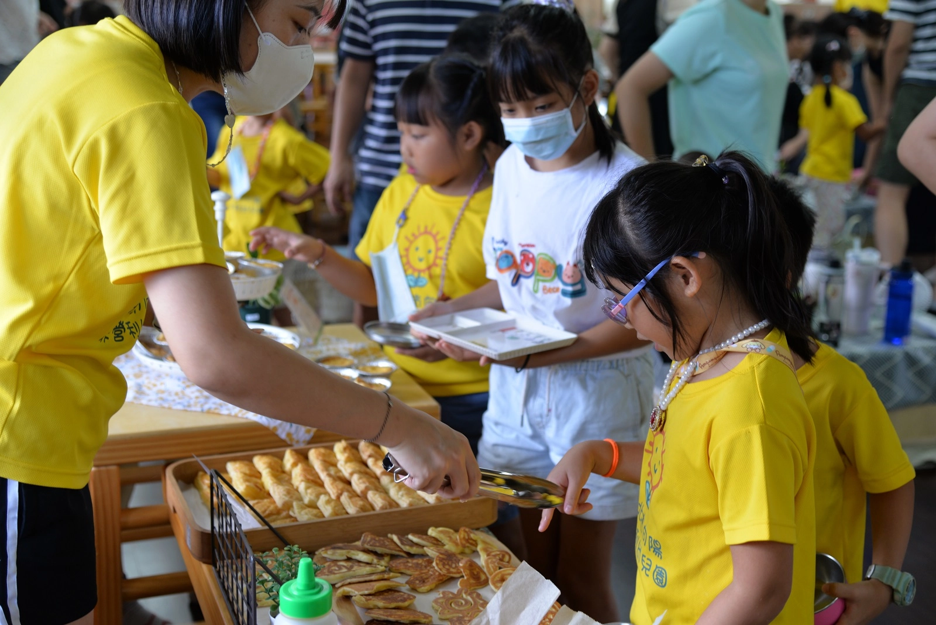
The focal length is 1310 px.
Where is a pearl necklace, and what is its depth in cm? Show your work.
Location: (689, 371)
Edges: (650, 415), (766, 319)
Apparent span = sqrt((766 - 650)**2 + (415 - 319)**2) = 151 px
Physical span ~ 16.0 cm
Depth = focal length * physical span / apparent span = 1310 * 16.0 / 151 = 138.8 cm
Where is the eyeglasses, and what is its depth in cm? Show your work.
Location: (620, 304)
Edges: (606, 316), (697, 251)
Apparent span = sqrt((697 - 606)**2 + (316 - 251)**2) = 112 px
Physical span ~ 11.5 cm
Depth = focal length * physical span / apparent span = 1310 * 11.5 / 112 = 134.5 cm
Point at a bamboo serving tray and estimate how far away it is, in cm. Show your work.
Location: (323, 526)
Edges: (168, 503), (494, 520)
Apparent span = sqrt((494 - 168)**2 + (520 - 503)**2) = 326 px
Physical span ~ 37.8 cm
Depth = focal length * physical span / apparent span = 1310 * 37.8 / 326 = 151.9 cm
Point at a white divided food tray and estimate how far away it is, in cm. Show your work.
Location: (494, 332)
Edges: (410, 325), (575, 340)
Apparent span = sqrt((575 - 410)**2 + (340 - 325)**2) = 166 px
Physical span ~ 23.5 cm
Depth = focal length * physical span / apparent span = 1310 * 23.5 / 166 = 185.5 cm
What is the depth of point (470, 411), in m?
2.05
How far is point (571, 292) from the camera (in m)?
1.80
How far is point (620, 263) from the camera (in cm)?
134.1
